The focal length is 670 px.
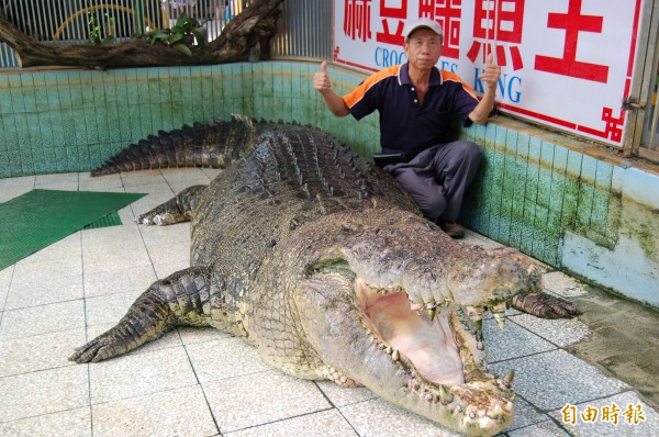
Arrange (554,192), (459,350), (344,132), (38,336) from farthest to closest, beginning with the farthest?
1. (344,132)
2. (554,192)
3. (38,336)
4. (459,350)

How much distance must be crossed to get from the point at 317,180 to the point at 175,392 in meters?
1.42

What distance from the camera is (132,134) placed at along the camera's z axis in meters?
6.31

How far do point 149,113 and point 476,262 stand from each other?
505cm

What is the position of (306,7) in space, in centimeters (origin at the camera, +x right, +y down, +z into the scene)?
(-22, -204, 651)

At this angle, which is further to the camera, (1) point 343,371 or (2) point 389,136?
(2) point 389,136

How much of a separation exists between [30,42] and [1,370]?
12.5ft

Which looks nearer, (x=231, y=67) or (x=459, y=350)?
(x=459, y=350)

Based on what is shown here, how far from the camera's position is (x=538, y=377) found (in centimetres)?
262

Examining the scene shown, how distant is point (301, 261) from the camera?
8.35ft

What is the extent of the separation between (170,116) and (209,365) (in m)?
4.08

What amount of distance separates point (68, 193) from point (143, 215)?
1060 mm

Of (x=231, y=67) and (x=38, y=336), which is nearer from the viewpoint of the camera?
(x=38, y=336)

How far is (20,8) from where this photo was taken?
5.91 m

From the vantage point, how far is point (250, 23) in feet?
21.4

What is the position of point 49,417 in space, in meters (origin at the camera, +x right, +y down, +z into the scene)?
(-1.02, 0.73, 2.46)

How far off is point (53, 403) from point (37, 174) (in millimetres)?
3947

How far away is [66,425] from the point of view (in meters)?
2.41

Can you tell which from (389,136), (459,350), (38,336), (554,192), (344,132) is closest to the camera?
(459,350)

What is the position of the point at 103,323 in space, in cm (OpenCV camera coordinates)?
(-108, 50, 324)

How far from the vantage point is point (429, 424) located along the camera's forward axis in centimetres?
233

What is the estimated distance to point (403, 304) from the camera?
8.07 ft

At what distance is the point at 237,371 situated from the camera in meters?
2.77
